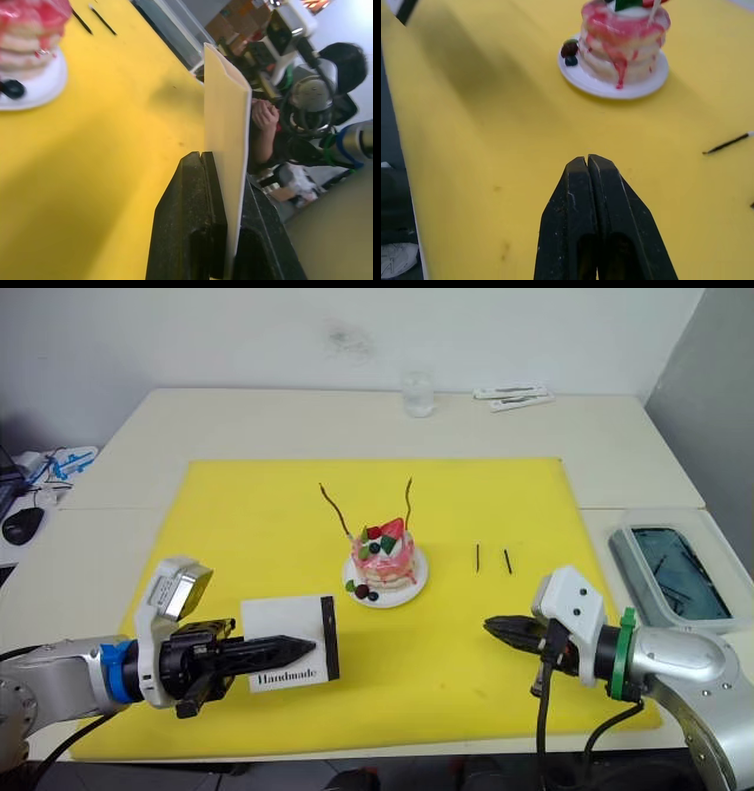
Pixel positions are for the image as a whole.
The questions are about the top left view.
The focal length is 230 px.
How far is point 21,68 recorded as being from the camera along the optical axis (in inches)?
5.87

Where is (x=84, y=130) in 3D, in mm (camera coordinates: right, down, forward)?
(-88, -7, 201)

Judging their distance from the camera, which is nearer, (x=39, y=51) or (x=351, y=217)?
(x=39, y=51)

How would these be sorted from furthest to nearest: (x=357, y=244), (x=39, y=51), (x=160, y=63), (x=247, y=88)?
(x=160, y=63) > (x=357, y=244) > (x=39, y=51) > (x=247, y=88)

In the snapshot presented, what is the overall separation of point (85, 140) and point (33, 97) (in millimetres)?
49

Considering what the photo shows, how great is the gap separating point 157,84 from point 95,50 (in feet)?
0.316

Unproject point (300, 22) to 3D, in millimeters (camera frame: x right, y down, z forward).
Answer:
(126, -126, 249)

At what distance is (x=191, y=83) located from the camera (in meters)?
0.453

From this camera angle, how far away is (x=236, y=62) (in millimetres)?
297

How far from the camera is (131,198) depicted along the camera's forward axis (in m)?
0.198

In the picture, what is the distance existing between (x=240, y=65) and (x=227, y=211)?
0.268m

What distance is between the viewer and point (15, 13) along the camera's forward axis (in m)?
0.126

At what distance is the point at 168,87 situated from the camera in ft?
1.184

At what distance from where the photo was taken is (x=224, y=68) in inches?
2.66

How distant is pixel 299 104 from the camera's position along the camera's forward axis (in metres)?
0.372

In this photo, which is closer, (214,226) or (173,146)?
(214,226)

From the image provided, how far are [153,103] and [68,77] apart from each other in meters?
0.110
